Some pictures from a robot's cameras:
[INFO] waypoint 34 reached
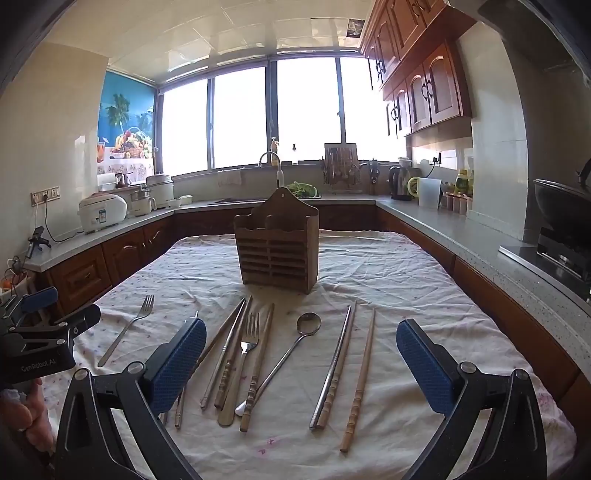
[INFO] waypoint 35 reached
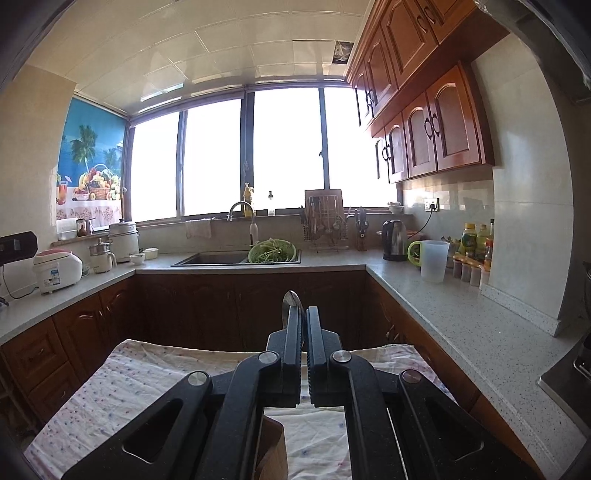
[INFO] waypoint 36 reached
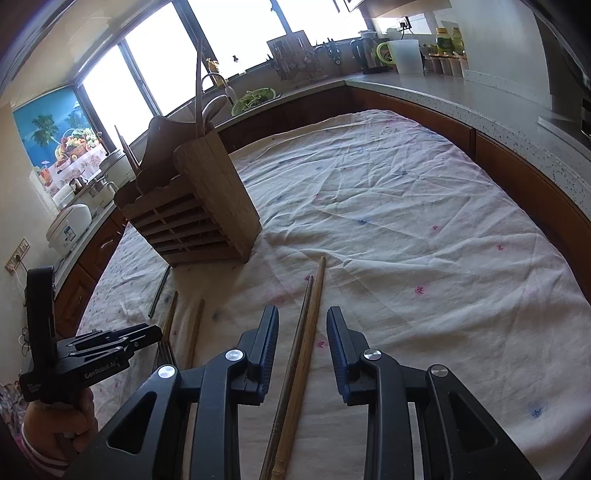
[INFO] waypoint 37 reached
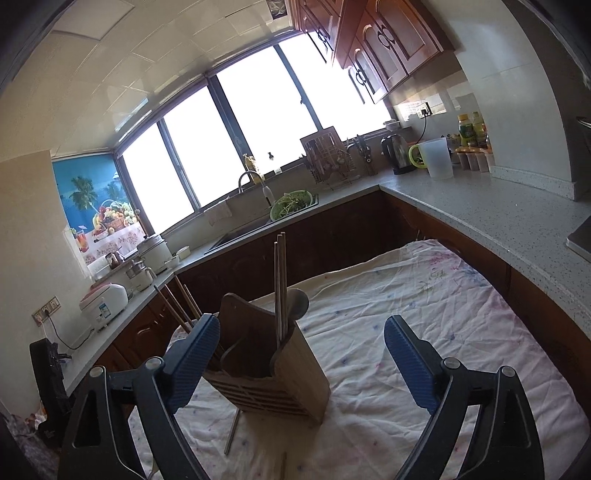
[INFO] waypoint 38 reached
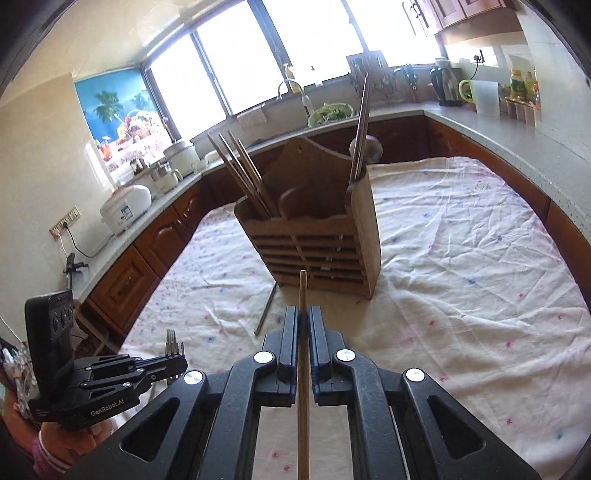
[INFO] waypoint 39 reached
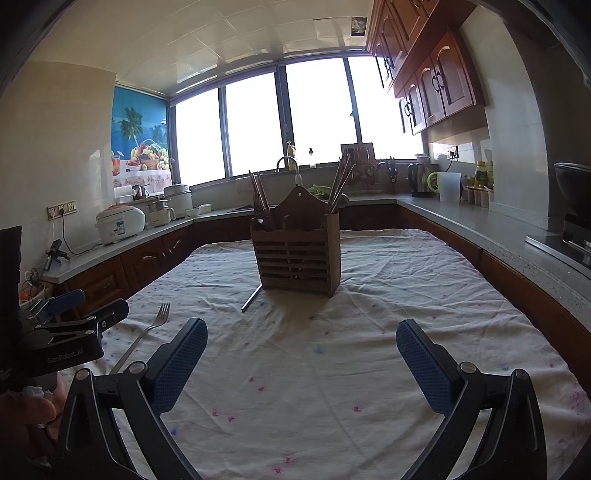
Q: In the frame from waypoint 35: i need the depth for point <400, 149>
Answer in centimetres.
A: Seen from the camera, point <400, 149> lies at a depth of 117.9 centimeters.
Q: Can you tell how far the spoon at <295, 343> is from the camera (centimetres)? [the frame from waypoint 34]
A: The distance from the camera to the spoon at <295, 343> comes out to 28.1 centimeters.
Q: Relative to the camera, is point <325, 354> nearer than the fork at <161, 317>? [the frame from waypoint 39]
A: yes
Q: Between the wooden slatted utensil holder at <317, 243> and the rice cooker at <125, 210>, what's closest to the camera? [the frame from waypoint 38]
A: Out of the wooden slatted utensil holder at <317, 243> and the rice cooker at <125, 210>, closest to the camera is the wooden slatted utensil holder.
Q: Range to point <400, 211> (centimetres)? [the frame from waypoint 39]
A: In camera coordinates, point <400, 211> has a depth of 123.1 centimeters.
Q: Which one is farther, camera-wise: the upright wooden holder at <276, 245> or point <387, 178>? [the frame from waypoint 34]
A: Between the upright wooden holder at <276, 245> and point <387, 178>, the greater distance from the camera belongs to point <387, 178>.
